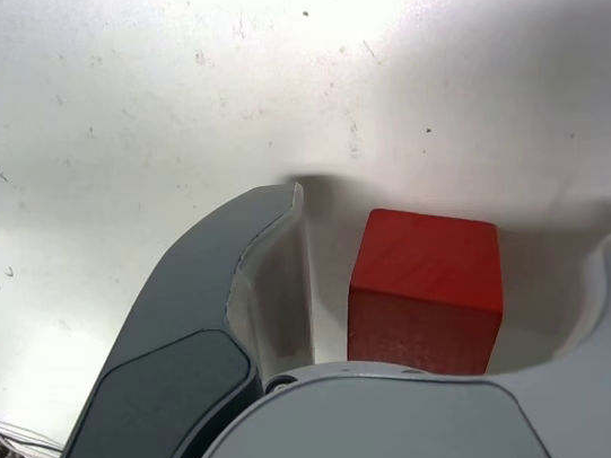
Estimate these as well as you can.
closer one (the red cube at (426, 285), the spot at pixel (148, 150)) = The red cube at (426, 285).
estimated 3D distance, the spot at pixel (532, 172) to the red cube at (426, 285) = 4.7 cm.
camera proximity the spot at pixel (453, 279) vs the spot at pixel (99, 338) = The spot at pixel (453, 279).
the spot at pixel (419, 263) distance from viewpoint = 12.6 cm.
